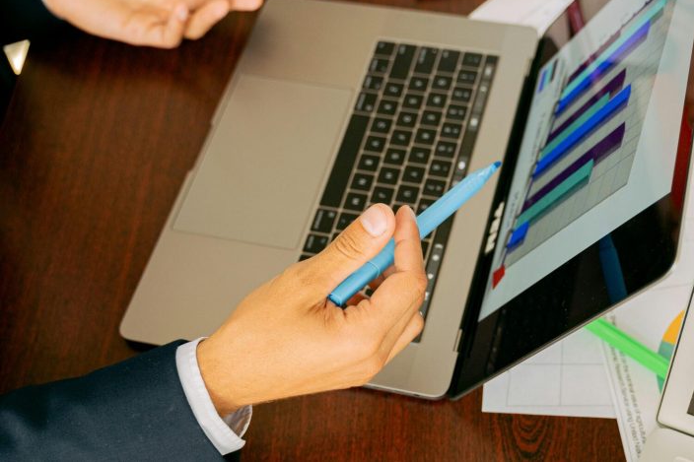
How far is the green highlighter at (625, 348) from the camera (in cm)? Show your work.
Edges: (591, 322), (667, 372)
Actual span: about 8.0 cm
Apparent span = sqrt((667 - 591)^2 + (372 - 322)^2) = 91 px
Focal length: about 780 px
Distance = focal length * actual span / apparent span = 780 * 8.0 / 91 = 68.6 cm
